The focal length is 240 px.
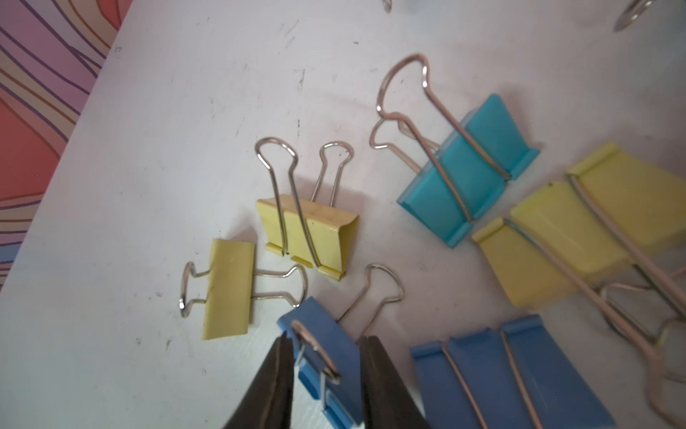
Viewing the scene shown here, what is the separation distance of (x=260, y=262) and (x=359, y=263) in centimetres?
6.6

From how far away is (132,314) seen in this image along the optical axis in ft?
0.643

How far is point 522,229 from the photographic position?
0.084 metres

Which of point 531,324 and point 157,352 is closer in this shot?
point 531,324

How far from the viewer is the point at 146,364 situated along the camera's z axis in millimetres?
180

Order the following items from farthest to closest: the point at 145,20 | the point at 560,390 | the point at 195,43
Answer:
the point at 145,20, the point at 195,43, the point at 560,390

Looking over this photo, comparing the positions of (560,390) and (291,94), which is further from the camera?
(291,94)

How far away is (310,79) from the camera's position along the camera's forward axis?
16.0 centimetres

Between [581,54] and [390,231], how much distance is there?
0.106 meters

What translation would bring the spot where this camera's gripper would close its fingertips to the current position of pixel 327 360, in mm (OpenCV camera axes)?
(-2, 4, 1)

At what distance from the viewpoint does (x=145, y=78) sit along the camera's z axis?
255 millimetres

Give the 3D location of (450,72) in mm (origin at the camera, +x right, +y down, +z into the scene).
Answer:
(60, -67, 121)

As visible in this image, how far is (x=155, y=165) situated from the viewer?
0.218m

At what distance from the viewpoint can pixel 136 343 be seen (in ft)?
0.618

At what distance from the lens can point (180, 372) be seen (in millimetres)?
165

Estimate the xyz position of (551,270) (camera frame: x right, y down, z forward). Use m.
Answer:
(0.076, 0.018, 0.082)

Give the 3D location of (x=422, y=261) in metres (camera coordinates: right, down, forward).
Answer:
(0.044, 0.021, 0.116)

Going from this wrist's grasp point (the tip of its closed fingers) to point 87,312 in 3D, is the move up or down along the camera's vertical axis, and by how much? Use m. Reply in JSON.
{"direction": "down", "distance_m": 0.035}

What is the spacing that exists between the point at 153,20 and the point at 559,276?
0.404 m

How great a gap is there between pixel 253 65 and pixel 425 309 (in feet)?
0.643

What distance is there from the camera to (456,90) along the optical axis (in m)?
0.119

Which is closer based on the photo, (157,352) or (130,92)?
(157,352)

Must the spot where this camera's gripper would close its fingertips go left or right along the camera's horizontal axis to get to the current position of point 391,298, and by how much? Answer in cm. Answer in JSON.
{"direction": "right", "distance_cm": 2.9}

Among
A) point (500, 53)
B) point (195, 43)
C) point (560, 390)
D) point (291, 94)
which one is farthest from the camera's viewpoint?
point (195, 43)

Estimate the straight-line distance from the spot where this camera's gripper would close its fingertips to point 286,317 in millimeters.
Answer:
28

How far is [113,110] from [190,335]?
10.37 inches

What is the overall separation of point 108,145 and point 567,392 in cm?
38.8
